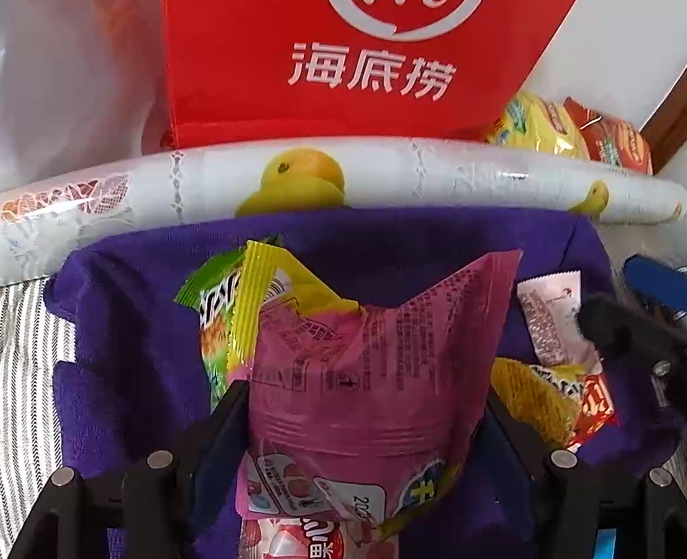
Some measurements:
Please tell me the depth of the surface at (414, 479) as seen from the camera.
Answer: 8.5 centimeters.
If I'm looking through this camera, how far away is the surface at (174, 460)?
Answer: 7.2 centimeters.
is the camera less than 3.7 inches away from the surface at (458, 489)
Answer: No.
